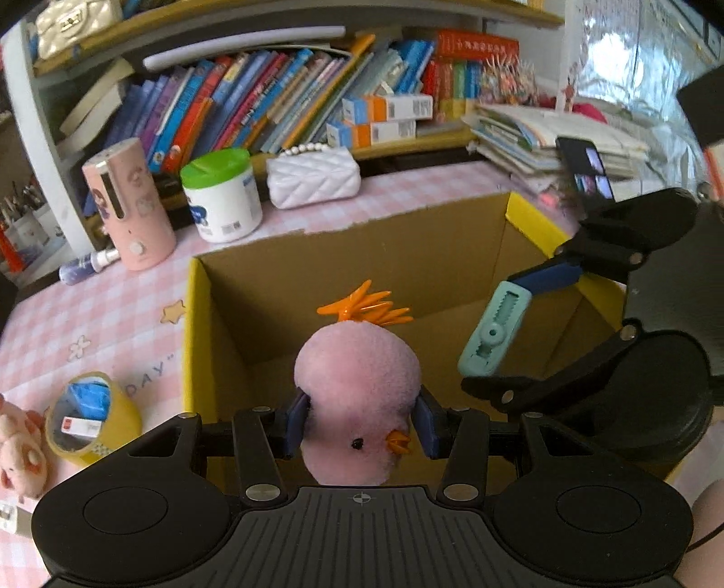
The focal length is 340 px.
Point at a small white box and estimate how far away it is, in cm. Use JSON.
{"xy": [398, 129], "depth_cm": 50.1}
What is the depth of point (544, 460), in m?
0.066
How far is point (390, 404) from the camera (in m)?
0.120
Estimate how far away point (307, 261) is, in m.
0.215
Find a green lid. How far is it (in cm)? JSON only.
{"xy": [215, 168], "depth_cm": 34.1}
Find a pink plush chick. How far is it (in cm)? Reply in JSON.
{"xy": [358, 372], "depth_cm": 12.2}
